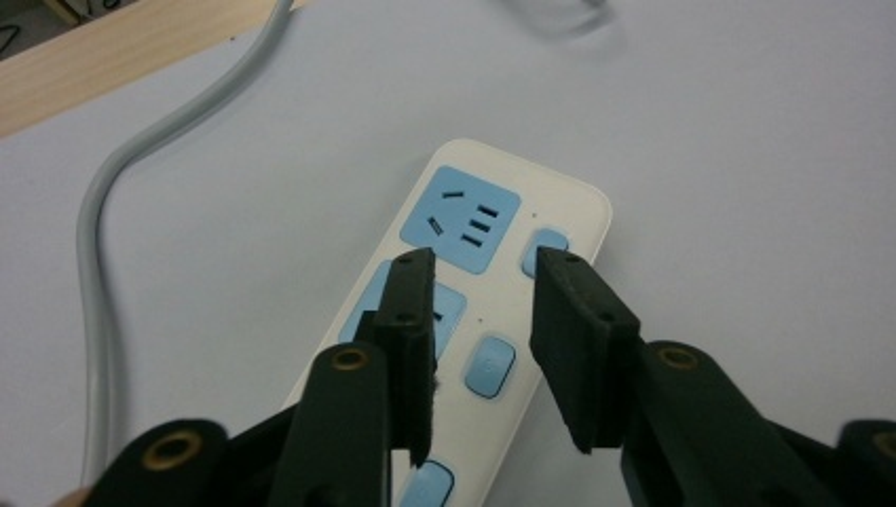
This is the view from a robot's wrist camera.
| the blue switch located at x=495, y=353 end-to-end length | 0.018 m. |
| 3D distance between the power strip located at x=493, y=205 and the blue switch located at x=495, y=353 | 0.053 m. |
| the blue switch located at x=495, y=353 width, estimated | 0.011 m. |
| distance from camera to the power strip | 0.166 m. |
